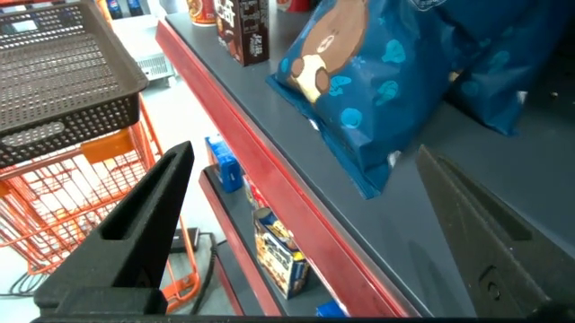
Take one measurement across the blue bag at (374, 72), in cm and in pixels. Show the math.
Real span ≈ 15.3 cm
Opposite edges: (306, 26), (432, 111)
Apparent span = √((432 − 306)² + (111 − 26)²) = 152 px
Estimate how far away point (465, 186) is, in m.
0.097
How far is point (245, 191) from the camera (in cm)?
74.3
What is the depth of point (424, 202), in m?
0.246
